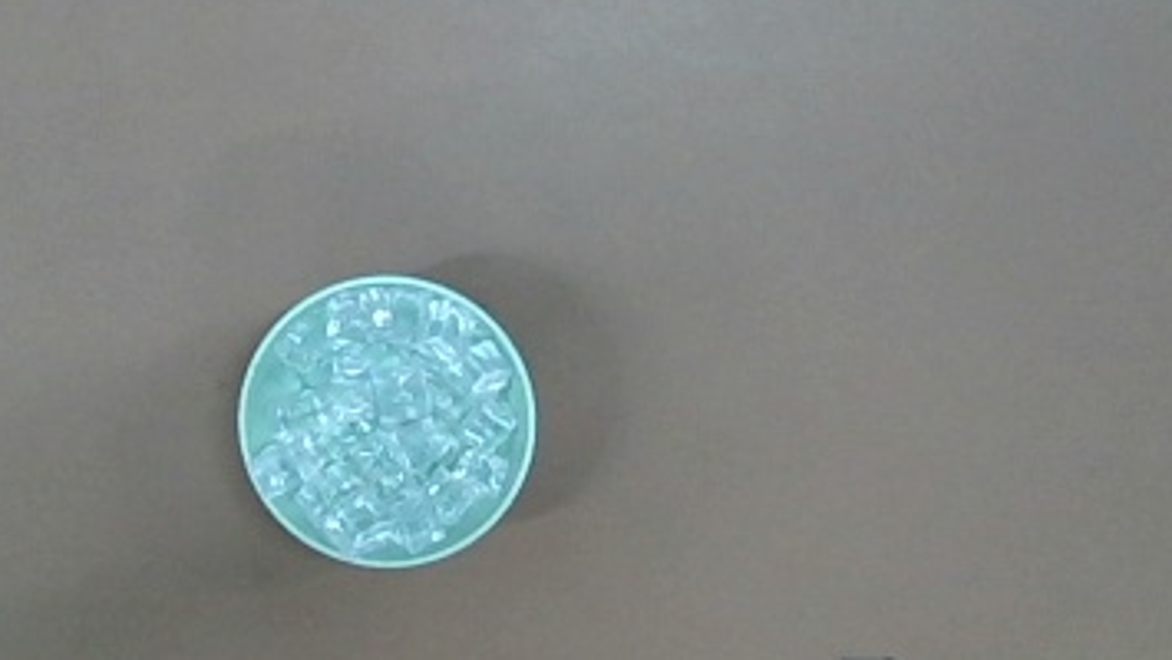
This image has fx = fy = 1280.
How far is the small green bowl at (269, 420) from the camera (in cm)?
58.2
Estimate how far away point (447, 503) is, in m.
0.59
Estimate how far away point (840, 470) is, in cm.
63.5
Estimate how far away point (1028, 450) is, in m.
0.64
